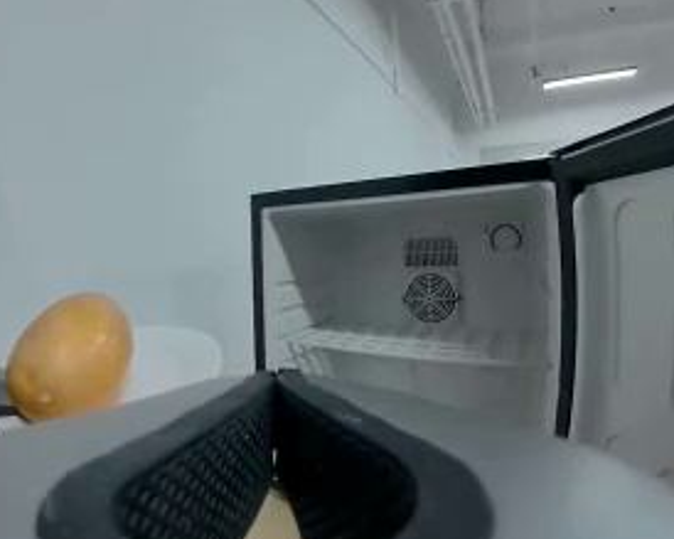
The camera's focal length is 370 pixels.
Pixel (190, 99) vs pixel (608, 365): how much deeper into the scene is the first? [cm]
roughly 44.8 cm
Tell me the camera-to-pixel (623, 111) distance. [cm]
roughly 366.8 cm
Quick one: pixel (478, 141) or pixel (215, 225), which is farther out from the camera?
pixel (478, 141)
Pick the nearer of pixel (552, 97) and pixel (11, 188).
pixel (11, 188)
